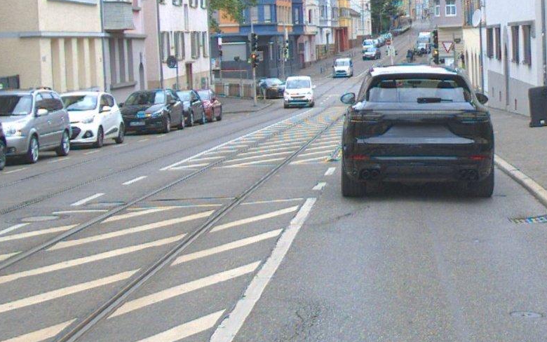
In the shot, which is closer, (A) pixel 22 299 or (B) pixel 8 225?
(A) pixel 22 299

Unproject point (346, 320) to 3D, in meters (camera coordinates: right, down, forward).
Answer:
(0.46, 0.88, 7.12)

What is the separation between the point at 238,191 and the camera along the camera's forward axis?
655 inches

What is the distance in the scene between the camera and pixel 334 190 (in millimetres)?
15515

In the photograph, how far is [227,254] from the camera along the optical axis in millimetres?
10338

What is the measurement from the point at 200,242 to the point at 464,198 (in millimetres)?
4466

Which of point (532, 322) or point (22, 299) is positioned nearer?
point (532, 322)

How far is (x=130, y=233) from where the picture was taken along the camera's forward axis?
12.5m

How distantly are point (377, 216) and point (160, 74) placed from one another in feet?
157

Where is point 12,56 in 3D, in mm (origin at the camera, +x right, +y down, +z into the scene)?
(-8667, -3709, 39548)

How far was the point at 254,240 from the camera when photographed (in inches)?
441

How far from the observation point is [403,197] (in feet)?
47.0

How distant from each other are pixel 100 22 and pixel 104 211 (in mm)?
33218

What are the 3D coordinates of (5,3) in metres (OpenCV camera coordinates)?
(-8.93, -5.40, 39.36)

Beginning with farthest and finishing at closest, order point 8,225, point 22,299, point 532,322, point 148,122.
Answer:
point 148,122 > point 8,225 > point 22,299 > point 532,322

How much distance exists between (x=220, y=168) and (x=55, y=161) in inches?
258

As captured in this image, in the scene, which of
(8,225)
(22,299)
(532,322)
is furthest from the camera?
(8,225)

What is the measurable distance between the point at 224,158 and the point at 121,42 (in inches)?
1098

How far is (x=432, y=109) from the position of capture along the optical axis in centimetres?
1350

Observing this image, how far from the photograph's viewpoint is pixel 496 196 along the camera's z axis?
14.2m

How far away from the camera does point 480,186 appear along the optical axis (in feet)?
45.9

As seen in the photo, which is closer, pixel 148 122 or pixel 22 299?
pixel 22 299

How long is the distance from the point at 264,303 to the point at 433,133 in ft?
20.0
